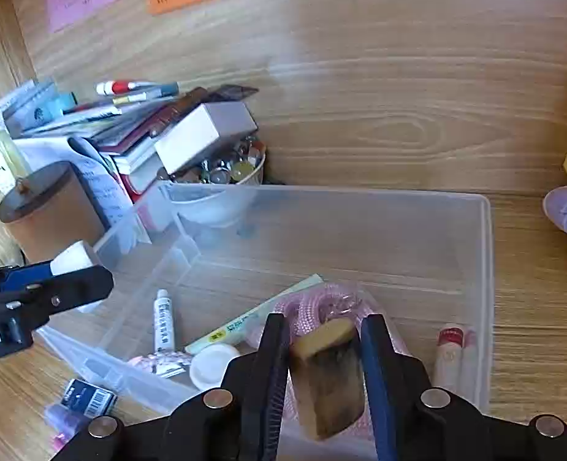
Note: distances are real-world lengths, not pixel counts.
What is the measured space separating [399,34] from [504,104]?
0.106 metres

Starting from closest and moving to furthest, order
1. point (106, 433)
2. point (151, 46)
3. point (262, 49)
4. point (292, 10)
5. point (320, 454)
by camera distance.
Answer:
point (106, 433) < point (320, 454) < point (292, 10) < point (262, 49) < point (151, 46)

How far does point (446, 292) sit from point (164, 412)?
206 millimetres

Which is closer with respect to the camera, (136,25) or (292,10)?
(292,10)

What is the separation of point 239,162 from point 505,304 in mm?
249

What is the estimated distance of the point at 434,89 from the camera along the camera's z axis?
11.29 inches

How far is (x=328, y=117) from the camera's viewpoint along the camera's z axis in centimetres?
34.2

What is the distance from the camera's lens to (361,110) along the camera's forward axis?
32.6 centimetres

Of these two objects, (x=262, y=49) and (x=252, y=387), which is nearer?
(x=252, y=387)

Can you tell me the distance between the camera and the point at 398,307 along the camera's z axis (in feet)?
0.816

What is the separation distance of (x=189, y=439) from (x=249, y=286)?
0.233m

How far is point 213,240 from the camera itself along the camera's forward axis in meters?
0.337

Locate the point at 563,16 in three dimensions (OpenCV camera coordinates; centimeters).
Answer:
(21.0, -16.9, 19.8)

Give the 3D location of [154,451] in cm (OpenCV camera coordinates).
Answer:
(-2.8, 4.6, 6.7)

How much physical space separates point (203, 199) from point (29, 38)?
409 mm

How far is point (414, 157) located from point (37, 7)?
1.695 ft

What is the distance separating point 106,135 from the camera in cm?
31.7

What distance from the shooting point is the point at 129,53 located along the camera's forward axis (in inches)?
14.81

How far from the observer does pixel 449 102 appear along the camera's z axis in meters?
0.288

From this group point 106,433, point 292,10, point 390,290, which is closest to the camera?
point 106,433

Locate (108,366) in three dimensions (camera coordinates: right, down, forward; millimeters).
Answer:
(-91, 69, 172)

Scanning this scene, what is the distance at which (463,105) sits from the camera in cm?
28.5
